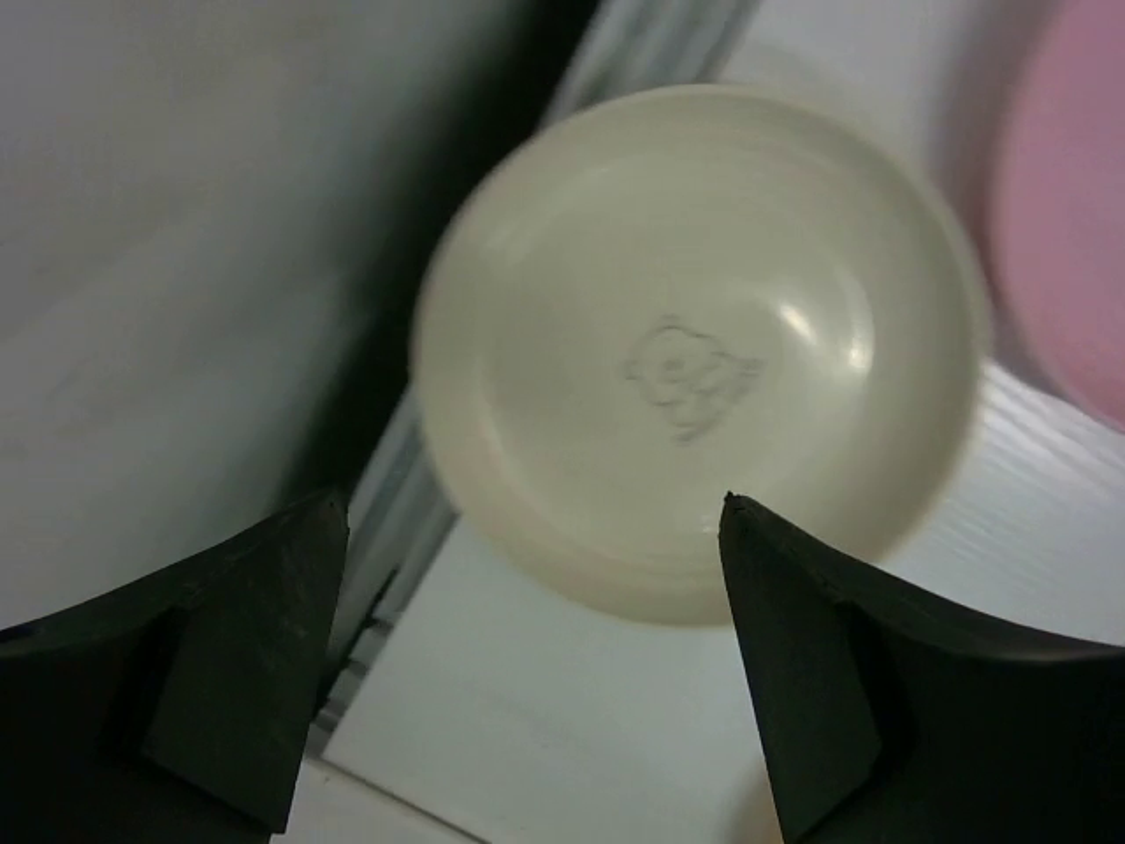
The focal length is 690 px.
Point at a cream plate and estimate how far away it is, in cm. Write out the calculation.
Location: (696, 298)
Opposite edges: (474, 198), (922, 514)
Apparent span = sqrt((922 - 474)**2 + (514 - 198)**2) = 548 px
Physical span ~ 20.2 cm
Depth = focal length * physical span / apparent span = 690 * 20.2 / 548 = 25.4 cm
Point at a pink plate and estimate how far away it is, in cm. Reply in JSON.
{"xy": [1060, 180], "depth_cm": 22.6}
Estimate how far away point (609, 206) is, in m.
0.248
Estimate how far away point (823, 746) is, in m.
0.092
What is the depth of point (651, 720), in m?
0.317
